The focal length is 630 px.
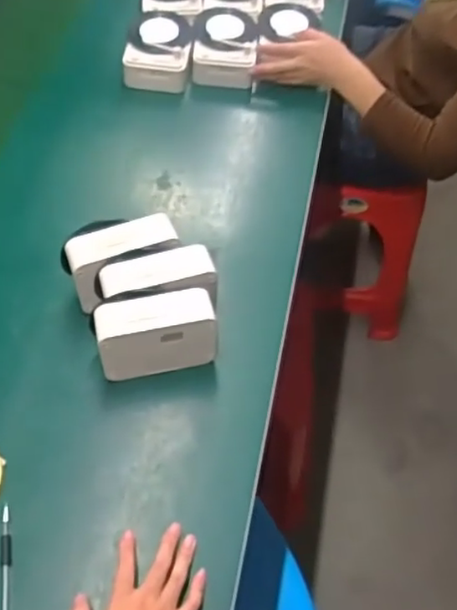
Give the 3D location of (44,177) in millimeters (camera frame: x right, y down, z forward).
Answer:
(-265, -184, 907)

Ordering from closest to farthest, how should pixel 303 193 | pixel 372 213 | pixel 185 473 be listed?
pixel 185 473 < pixel 303 193 < pixel 372 213

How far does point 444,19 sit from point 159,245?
0.571m

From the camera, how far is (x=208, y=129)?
943 mm

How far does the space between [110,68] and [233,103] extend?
0.659ft

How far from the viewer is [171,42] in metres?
0.973

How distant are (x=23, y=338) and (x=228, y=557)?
0.343 m

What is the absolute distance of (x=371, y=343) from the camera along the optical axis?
1.584 metres

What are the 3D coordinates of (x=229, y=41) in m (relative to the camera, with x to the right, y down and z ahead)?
(0.002, -0.407, 0.984)

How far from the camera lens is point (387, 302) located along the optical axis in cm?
144.3

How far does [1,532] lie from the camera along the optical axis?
24.25 inches

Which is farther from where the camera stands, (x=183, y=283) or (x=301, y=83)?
(x=301, y=83)

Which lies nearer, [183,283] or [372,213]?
[183,283]

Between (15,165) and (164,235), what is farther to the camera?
(15,165)

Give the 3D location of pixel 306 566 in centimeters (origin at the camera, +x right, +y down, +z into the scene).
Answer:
(15.8, 52.8, 127.1)

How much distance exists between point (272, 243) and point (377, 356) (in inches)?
32.25

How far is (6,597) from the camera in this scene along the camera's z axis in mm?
586

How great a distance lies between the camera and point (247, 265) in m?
0.814

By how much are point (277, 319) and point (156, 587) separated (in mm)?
338

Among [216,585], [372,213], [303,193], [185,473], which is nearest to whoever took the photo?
[216,585]

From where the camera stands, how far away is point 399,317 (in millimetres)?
1548

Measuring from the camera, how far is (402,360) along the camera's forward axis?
1.530m

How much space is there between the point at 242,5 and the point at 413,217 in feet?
1.743
